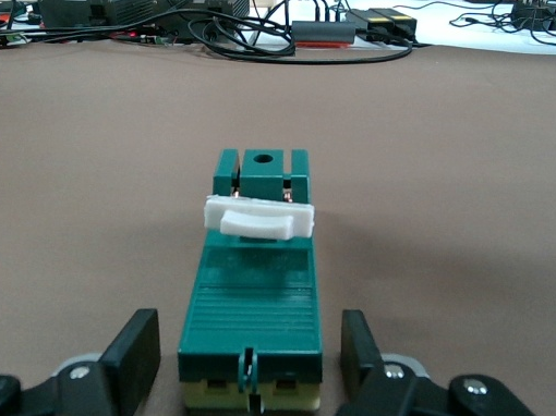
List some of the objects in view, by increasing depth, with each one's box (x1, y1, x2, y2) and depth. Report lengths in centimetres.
- green terminal block: [178, 149, 322, 412]; 12.5 cm
- black power adapter: [346, 9, 416, 41]; 65.4 cm

